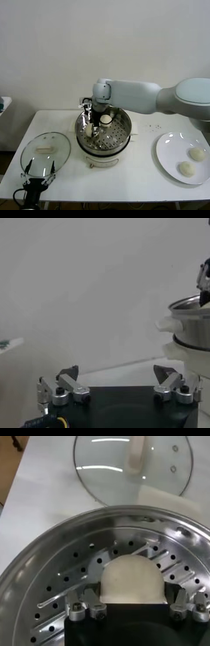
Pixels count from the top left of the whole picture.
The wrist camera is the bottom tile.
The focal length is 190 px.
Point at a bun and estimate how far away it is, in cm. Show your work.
Pixel: (130, 581)
Opposite edges: (101, 579), (163, 579)
Size in pixels = 163 - 101 = 62 px
True size ≈ 7.7 cm
Depth = focal length × true size / size in pixels = 190 × 7.7 / 62 = 23.6 cm
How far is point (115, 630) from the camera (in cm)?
13.2
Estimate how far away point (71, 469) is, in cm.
42.9
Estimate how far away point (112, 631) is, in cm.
13.2
